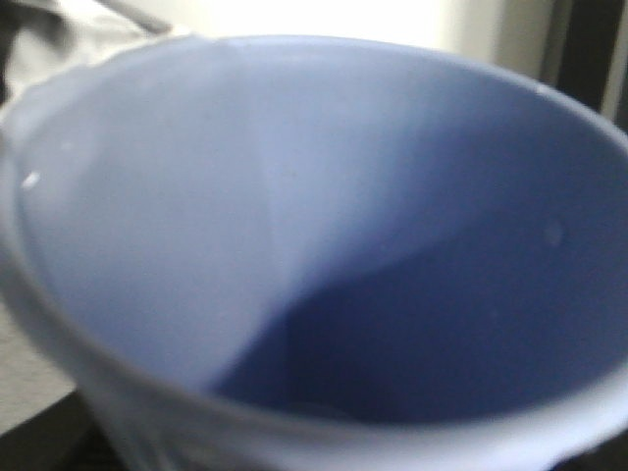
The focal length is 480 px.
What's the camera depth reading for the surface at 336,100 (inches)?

approximately 3.9 inches

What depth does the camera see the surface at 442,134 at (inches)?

approximately 3.8 inches

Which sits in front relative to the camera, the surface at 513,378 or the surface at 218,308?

the surface at 513,378

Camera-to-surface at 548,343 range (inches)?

approximately 3.4 inches

